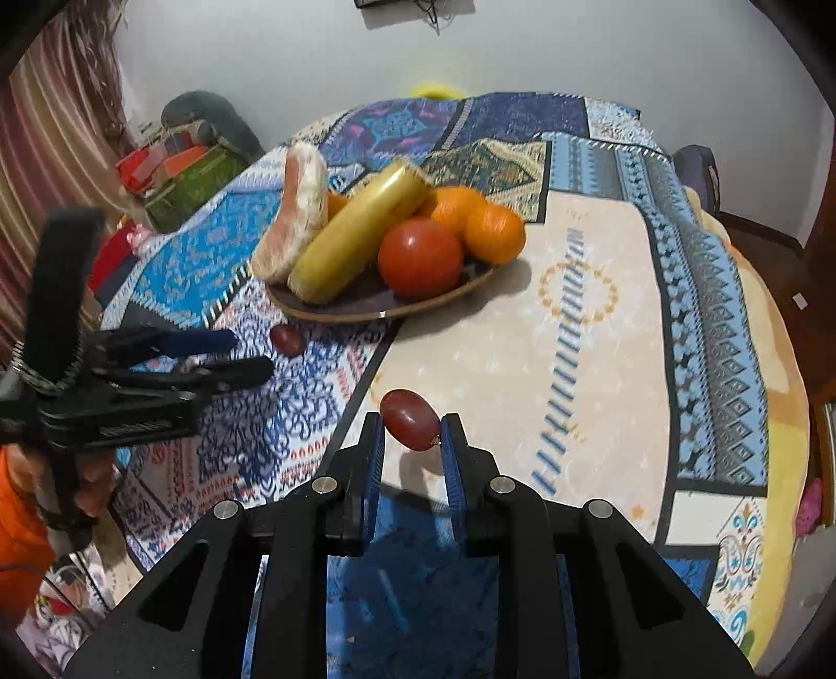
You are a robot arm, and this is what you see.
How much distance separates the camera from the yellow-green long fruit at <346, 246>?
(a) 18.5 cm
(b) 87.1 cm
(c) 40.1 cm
(a) 18.5 cm

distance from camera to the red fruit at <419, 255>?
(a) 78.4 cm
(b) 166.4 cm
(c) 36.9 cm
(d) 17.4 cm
(d) 17.4 cm

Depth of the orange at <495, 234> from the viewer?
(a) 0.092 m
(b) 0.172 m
(b) 0.172 m

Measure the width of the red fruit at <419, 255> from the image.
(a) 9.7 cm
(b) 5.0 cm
(b) 5.0 cm

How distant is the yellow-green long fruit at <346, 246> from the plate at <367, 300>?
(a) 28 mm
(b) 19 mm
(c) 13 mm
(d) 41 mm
(d) 41 mm

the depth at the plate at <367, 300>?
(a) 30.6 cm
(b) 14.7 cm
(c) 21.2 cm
(c) 21.2 cm

